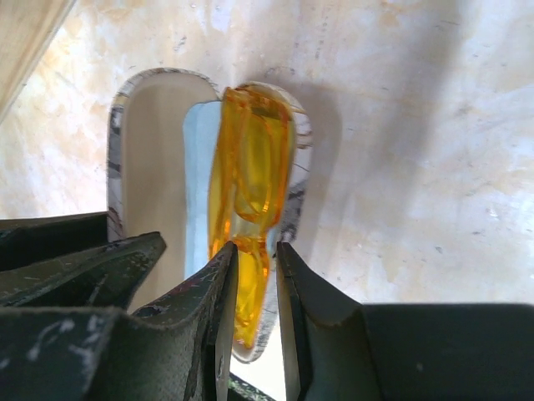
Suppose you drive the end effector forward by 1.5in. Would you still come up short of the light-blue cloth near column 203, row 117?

yep

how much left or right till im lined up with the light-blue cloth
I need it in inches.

left 1.1in

